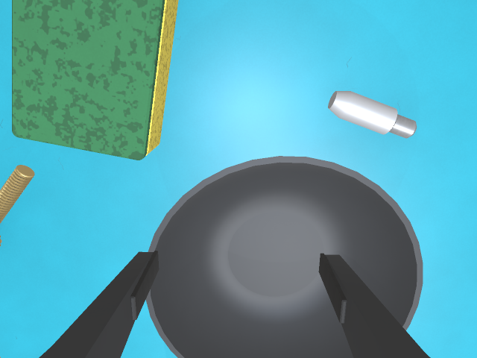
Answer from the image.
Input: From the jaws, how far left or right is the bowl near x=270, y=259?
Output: 0.7 in right
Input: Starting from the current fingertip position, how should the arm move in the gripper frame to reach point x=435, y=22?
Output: 3.9 in right / 3.8 in up / 2.7 in forward
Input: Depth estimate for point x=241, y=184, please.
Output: about 7.2 in
